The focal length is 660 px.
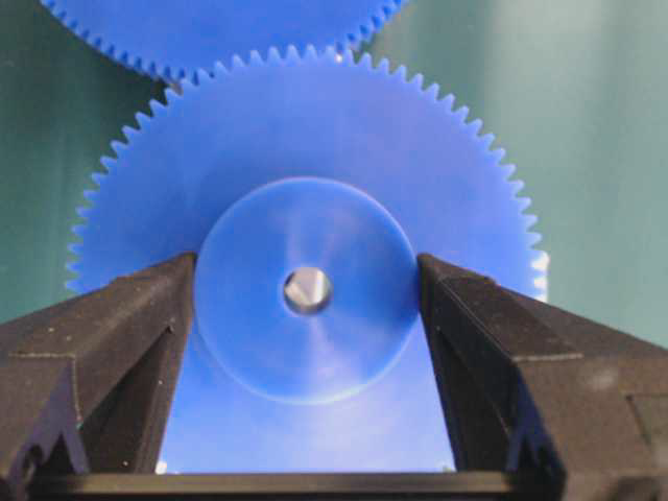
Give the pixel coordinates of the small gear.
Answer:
(303,210)

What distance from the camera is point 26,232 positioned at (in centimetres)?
27.3

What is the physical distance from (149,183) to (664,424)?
127mm

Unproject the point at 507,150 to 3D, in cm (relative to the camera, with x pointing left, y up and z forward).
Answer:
(-7.6, 3.9, 27.1)

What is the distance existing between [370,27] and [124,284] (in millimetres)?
122

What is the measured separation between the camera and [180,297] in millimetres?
156

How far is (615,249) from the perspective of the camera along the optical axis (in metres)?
0.272

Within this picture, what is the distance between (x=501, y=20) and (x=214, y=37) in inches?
4.88

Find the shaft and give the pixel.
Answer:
(307,289)

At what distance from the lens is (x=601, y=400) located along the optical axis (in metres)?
0.088

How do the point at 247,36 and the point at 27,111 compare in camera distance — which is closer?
the point at 247,36

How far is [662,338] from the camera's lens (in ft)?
0.897

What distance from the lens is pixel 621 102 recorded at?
0.889 ft

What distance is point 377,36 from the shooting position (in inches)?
10.63

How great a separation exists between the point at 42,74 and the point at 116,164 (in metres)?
0.131

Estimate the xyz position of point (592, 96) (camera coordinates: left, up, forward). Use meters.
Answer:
(-0.111, 0.061, 0.271)

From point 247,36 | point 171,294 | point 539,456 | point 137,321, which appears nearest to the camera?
point 539,456

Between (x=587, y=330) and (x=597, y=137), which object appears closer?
(x=587, y=330)

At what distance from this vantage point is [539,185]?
0.890 feet
